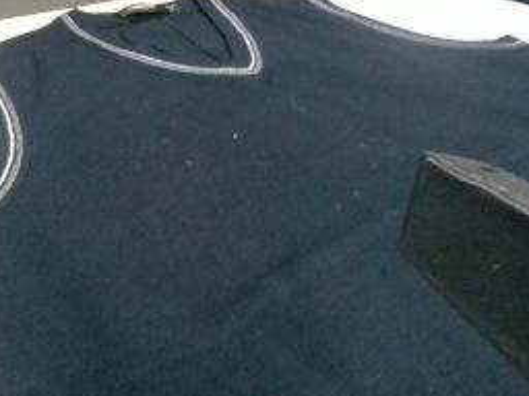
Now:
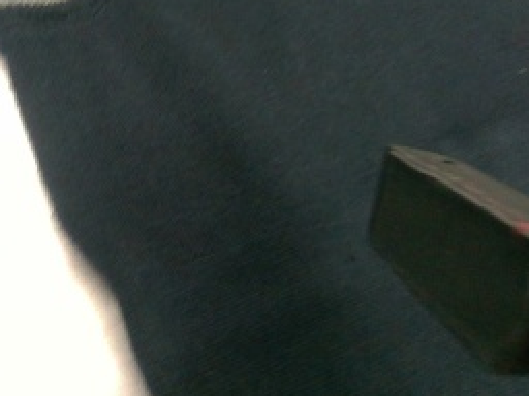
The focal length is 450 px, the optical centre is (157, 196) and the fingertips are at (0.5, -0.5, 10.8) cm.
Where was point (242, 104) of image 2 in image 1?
[105, 274]
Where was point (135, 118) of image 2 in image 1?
[20, 300]
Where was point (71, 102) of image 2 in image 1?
out of view
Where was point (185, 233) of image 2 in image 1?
[53, 386]
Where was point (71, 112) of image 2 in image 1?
out of view
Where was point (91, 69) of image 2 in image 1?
out of view
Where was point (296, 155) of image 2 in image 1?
[146, 308]
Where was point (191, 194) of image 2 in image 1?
[60, 354]
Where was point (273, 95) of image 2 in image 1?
[133, 263]
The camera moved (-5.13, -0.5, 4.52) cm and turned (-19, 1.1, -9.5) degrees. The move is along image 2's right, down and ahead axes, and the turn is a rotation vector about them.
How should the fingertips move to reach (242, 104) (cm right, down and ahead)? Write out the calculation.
Same point in image 1: (105, 274)
Lens distortion: small
With the camera's turn undone = (105, 274) rotated by (19, -1.1, 9.5) degrees = (96, 114)
Disparity in x = 96 - 242 = -146 px
Pixels from centre = 96 - 157 = -61 px
Depth = (focal length · move right - pixels from centre · move ahead) / disparity = (450 · (-5.13) - (-61) · 4.52) / (-146) = (-2308.5 - (-275.72)) / (-146) = -2032.78 / (-146) = 13.9 cm
Right of the camera = (x - centre x) · depth / focal length = (242 - 157) · 13.9 / 450 = 2.6 cm
Down from the camera = (y - centre y) · depth / focal length = (104 - 196) · 13.9 / 450 = -2.8 cm
Offset = (right, down, depth) - fingertips = (2.6, -2.8, 13.9) - (0.5, -0.5, 10.8) = (2.1, -2.3, 3.1) cm
Between the fingers? no
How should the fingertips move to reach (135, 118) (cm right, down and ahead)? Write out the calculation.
Same point in image 1: (20, 300)
Lens distortion: small
With the camera's turn undone = (20, 300) rotated by (19, -1.1, 9.5) degrees = (9, 125)
Disparity in x = 9 - 135 = -126 px
Pixels from centre = 9 - 157 = -148 px
Depth = (focal length · move right - pixels from centre · move ahead) / disparity = (450 · (-5.13) - (-148) · 4.52) / (-126) = (-2308.5 - (-668.96)) / (-126) = -1639.54 / (-126) = 13.0 cm
Right of the camera = (x - centre x) · depth / focal length = (135 - 157) · 13.0 / 450 = -0.6 cm
Down from the camera = (y - centre y) · depth / focal length = (118 - 196) · 13.0 / 450 = -2.3 cm
Offset = (right, down, depth) - fingertips = (-0.6, -2.3, 13.0) - (0.5, -0.5, 10.8) = (-1.1, -1.8, 2.2) cm
Between the fingers? no
